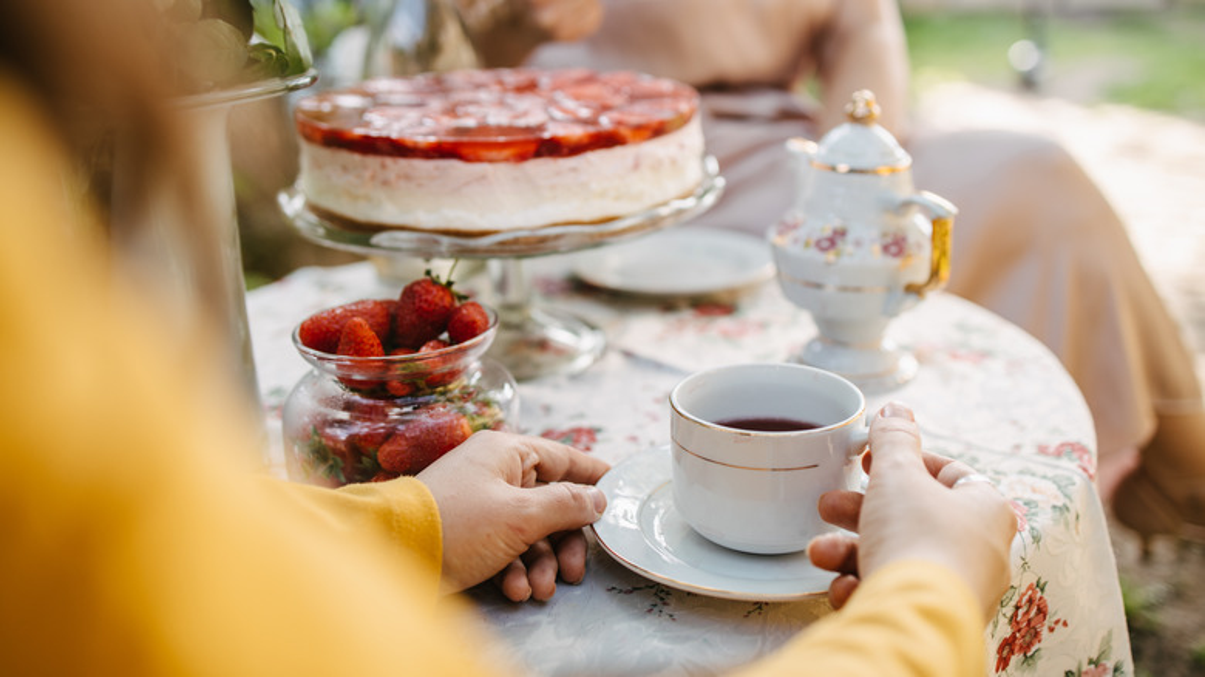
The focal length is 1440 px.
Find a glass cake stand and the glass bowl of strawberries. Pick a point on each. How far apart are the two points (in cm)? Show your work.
Glass cake stand: pixel (509, 277), depth ≈ 100.0 cm
Glass bowl of strawberries: pixel (391, 387), depth ≈ 71.4 cm
Difference across the image ≈ 7.8 cm
Depth difference = 100.0 - 71.4 = 28.6 cm
Straight-line distance = √(difference across the image² + depth difference²) = √(7.8² + 28.6²) = 29.6 cm
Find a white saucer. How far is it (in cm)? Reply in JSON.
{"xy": [683, 549], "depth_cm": 66.6}
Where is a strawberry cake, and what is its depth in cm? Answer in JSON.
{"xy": [499, 149], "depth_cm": 87.0}
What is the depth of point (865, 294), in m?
0.848
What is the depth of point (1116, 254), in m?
1.143
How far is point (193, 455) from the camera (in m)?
0.482
